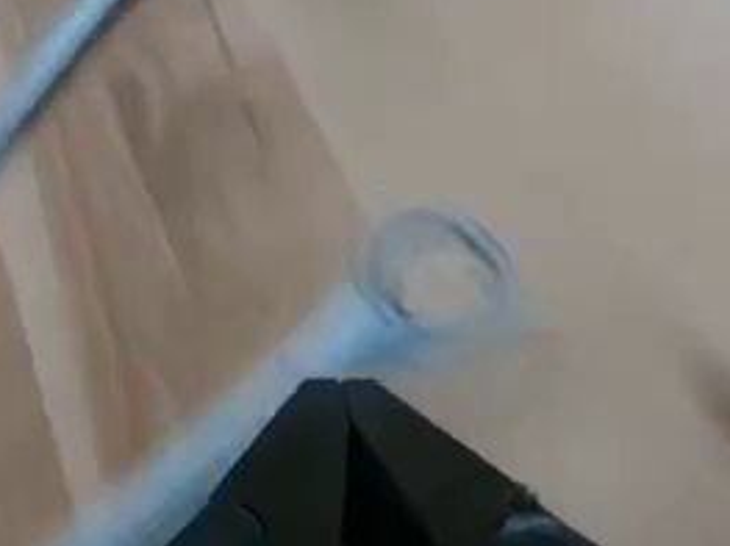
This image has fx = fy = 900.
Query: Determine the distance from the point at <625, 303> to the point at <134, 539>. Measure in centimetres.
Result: ~10.9 cm
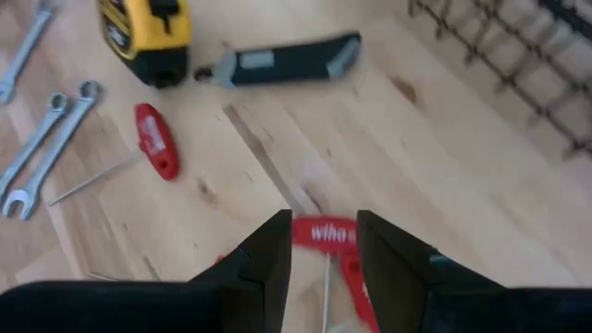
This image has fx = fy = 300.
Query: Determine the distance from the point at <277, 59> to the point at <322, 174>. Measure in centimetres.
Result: ~10.4 cm
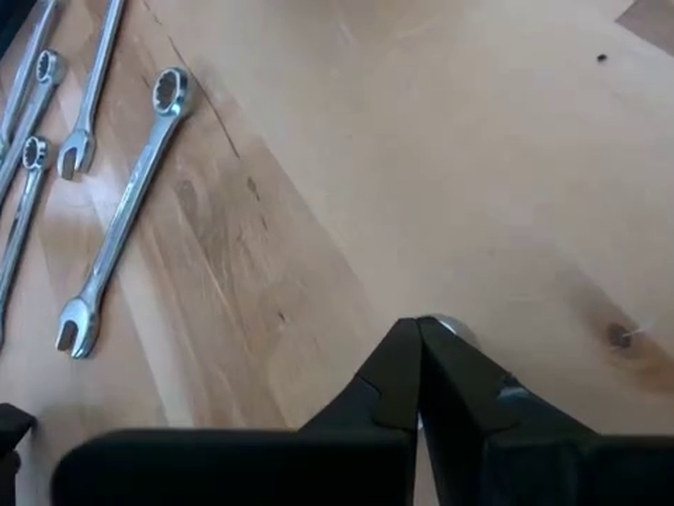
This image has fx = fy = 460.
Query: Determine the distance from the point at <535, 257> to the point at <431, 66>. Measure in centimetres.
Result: ~6.1 cm
